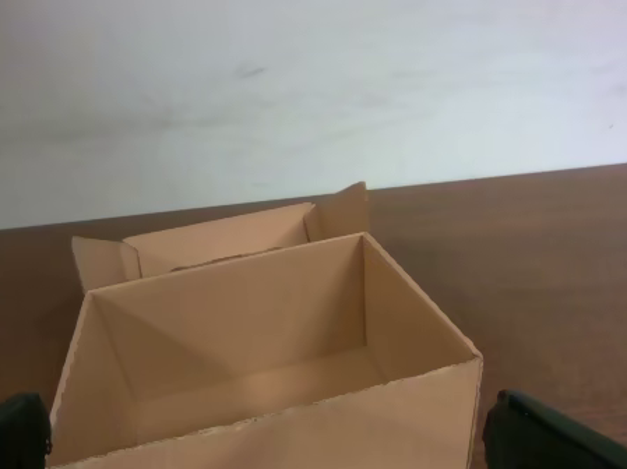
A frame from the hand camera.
sideways move to the container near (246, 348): 2.2 centimeters left
forward gap from fingertips along the gripper's pointing direction to the container: 19.9 centimeters
